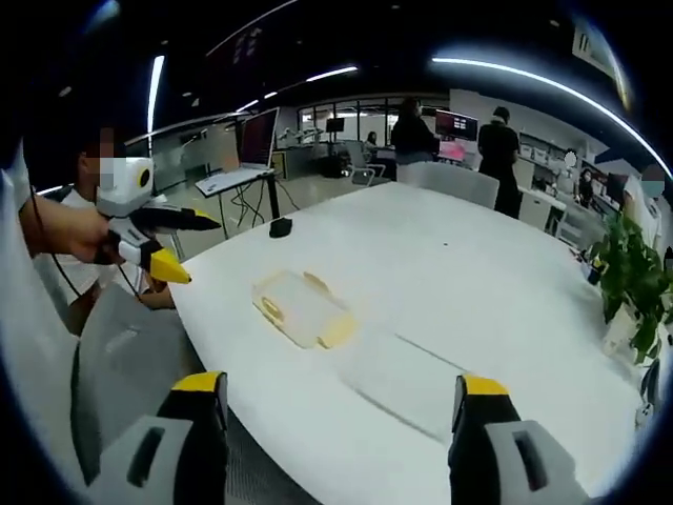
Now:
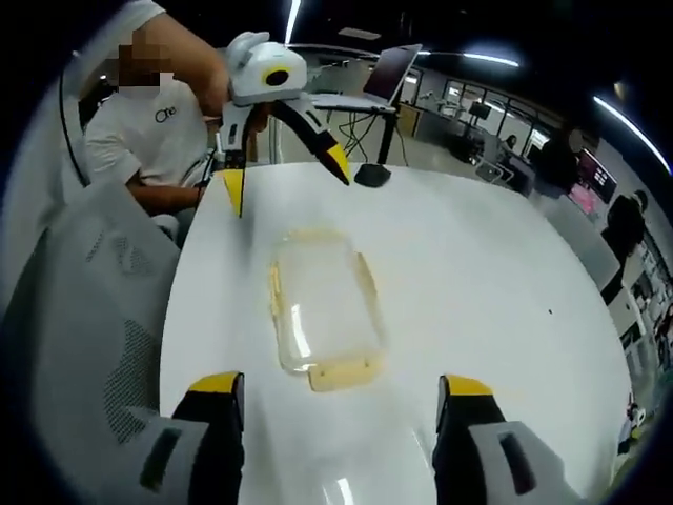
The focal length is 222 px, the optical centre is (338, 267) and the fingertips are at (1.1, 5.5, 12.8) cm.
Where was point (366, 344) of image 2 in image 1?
[339, 315]
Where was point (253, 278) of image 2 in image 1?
[251, 316]
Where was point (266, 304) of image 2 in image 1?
[269, 325]
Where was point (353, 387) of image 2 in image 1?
[347, 339]
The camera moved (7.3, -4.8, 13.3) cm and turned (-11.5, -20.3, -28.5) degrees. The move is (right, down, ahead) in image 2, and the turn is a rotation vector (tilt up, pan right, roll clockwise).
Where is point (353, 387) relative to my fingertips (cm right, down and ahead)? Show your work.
In image 1: (347, 339)
Lens distortion: too large to triangulate
Depth ≈ 18.1 cm
Right of the camera ≈ 1.4 cm
Down from the camera ≈ 10.9 cm
Offset = (right, down, depth) - fingertips = (1.4, 10.9, 18.1) - (1.1, 5.5, 12.8) = (0.3, 5.4, 5.3) cm
Between the fingers? no
